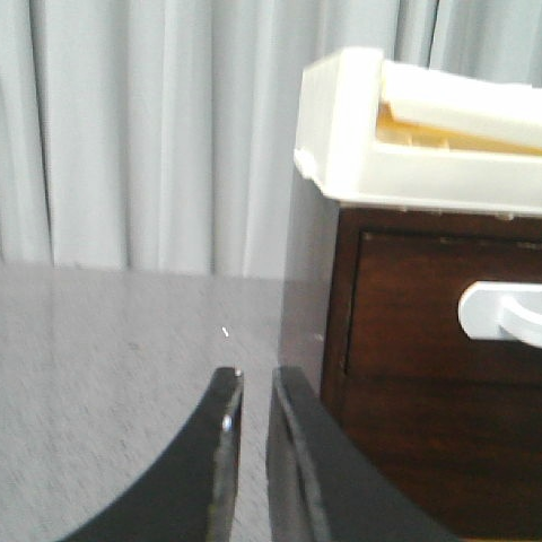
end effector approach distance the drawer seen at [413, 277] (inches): 7
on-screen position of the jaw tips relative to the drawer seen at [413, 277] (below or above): below
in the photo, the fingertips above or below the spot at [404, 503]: above
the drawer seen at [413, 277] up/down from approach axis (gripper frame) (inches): down: 2
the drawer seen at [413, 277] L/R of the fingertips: right
